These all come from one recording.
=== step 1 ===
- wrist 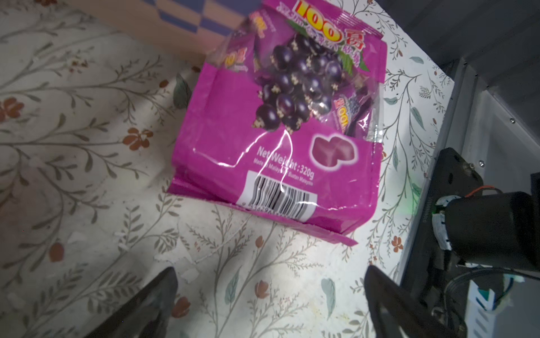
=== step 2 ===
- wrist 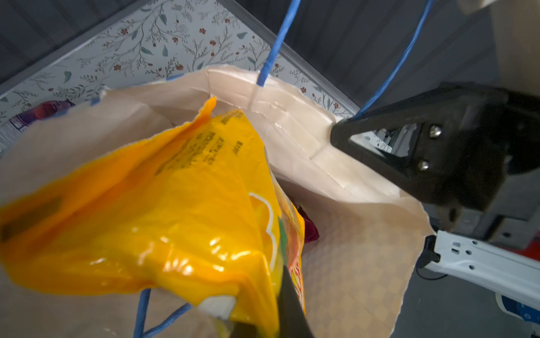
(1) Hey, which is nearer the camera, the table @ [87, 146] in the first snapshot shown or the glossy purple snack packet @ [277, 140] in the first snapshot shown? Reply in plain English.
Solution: It's the glossy purple snack packet.
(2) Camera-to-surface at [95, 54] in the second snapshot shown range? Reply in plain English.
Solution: It's about 0.412 m away.
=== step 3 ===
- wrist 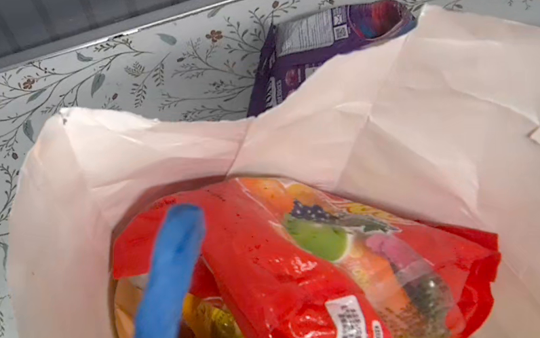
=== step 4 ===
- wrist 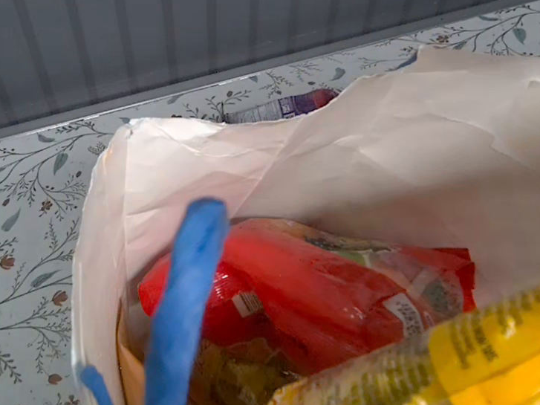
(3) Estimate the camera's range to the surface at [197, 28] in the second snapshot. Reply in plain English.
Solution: Estimated at 0.480 m.
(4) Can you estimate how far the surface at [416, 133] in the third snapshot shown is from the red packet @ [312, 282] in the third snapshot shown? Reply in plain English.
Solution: ~0.082 m
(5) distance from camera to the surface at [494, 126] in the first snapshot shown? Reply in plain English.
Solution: 0.314 m from the camera.
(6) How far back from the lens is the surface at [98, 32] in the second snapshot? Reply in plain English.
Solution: I'd say 0.436 m.
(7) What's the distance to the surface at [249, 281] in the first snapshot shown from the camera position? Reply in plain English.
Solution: 0.143 m from the camera.
